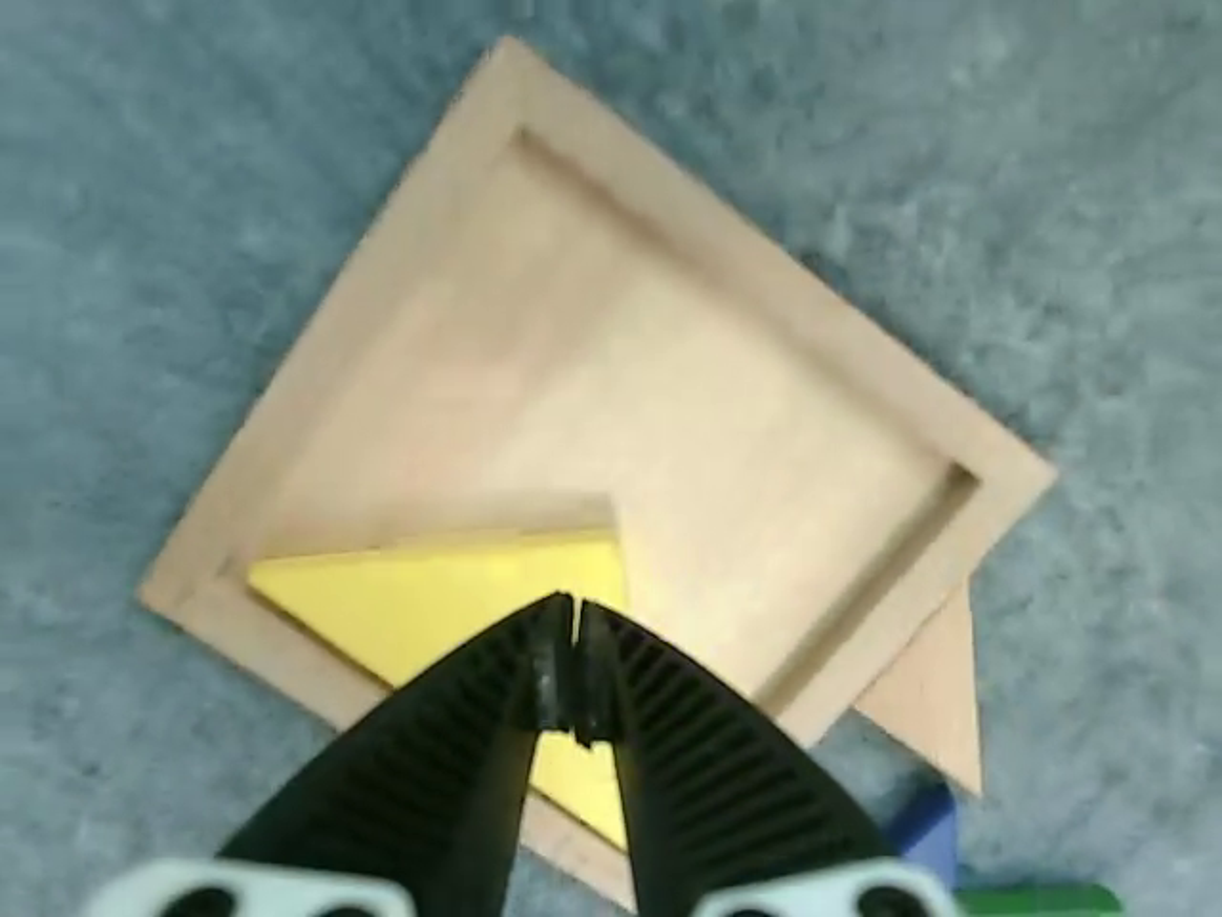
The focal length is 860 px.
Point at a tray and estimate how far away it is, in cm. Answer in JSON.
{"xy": [575, 344], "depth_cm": 15.6}
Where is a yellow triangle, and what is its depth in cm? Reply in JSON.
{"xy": [411, 598], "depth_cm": 16.2}
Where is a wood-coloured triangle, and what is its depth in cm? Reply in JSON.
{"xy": [936, 690], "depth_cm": 16.5}
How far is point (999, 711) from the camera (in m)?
0.176
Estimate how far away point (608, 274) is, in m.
0.154
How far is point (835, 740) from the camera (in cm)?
17.8
